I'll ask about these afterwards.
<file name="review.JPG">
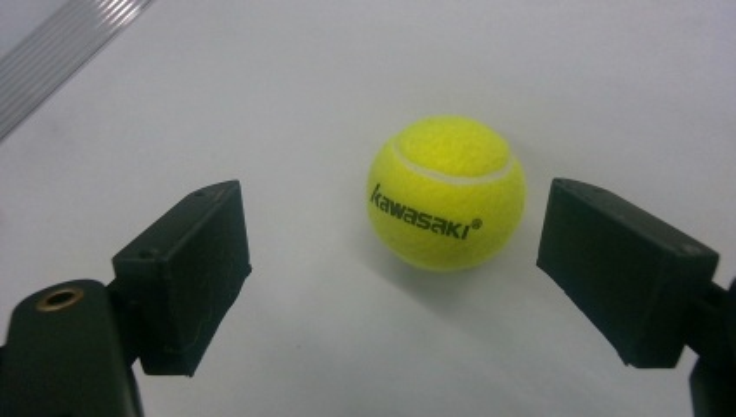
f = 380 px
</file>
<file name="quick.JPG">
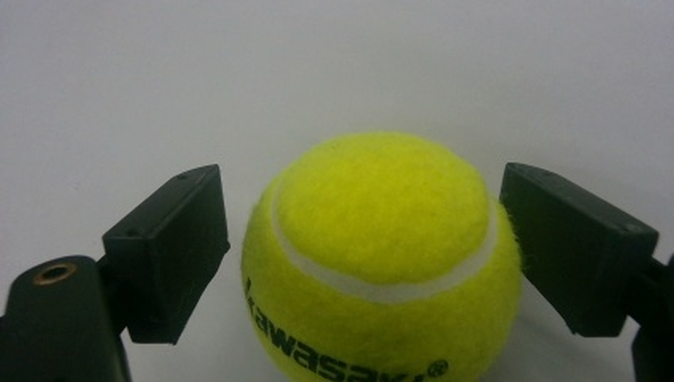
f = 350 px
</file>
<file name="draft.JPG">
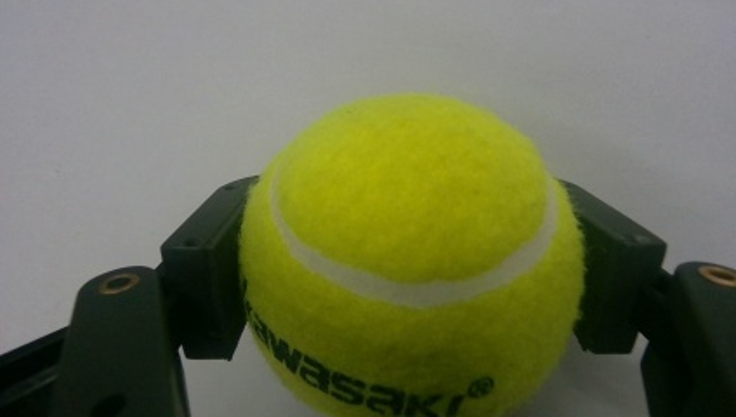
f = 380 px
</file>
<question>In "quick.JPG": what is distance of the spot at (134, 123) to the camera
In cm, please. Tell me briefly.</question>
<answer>Somewhere near 17.4 centimeters.</answer>
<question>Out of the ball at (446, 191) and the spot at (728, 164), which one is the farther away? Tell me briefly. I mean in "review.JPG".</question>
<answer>The spot at (728, 164) is farther.</answer>
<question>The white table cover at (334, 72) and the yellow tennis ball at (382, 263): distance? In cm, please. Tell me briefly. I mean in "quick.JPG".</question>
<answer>I get 11.6 centimeters.</answer>
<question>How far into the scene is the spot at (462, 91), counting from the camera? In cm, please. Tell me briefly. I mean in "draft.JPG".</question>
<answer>12.6 centimeters.</answer>
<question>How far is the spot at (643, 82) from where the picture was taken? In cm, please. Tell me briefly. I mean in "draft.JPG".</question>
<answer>11.3 centimeters.</answer>
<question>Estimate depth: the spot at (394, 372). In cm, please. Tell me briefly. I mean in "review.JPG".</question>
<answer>I'd say 17.0 centimeters.</answer>
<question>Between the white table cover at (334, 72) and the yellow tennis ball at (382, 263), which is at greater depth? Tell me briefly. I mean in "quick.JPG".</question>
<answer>My answer is the white table cover.</answer>
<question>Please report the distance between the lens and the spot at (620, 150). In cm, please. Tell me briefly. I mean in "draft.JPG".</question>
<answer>Somewhere near 10.9 centimeters.</answer>
